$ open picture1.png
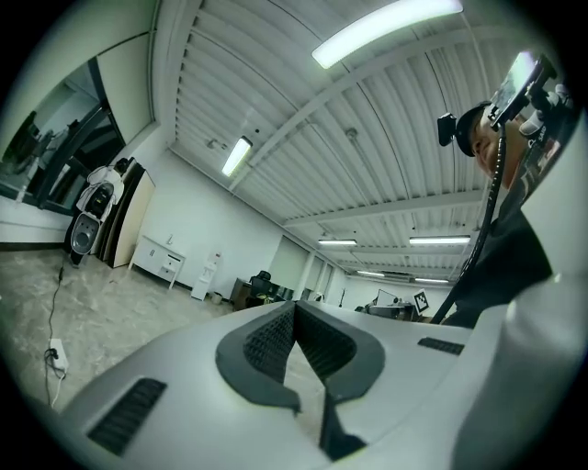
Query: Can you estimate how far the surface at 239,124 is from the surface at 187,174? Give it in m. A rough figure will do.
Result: Just about 2.2 meters.
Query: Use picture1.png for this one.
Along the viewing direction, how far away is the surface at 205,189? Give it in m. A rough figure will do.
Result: 3.3 meters.
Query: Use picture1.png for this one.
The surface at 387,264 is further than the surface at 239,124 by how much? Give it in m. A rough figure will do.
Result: It's 2.7 meters deeper.
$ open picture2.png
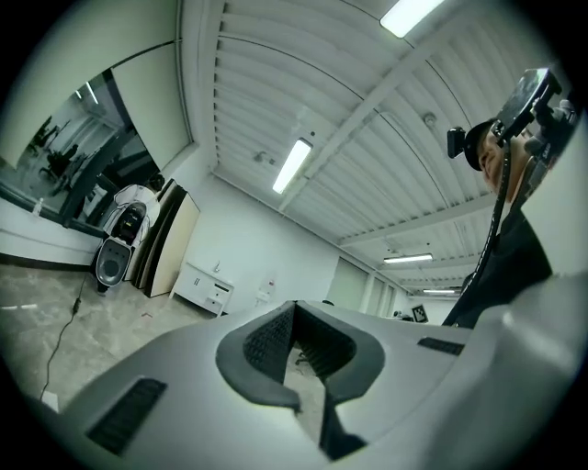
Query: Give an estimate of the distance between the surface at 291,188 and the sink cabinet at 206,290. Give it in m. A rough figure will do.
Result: That's roughly 2.5 meters.
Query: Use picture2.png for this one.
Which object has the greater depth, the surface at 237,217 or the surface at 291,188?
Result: The surface at 237,217 is more distant.
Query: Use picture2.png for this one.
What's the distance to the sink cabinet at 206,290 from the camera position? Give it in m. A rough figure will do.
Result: The camera is 2.2 meters from the sink cabinet at 206,290.
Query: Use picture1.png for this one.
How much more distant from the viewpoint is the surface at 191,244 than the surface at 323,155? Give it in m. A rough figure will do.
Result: Looks like 1.1 meters.
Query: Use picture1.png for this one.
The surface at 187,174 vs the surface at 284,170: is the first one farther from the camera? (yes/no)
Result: yes
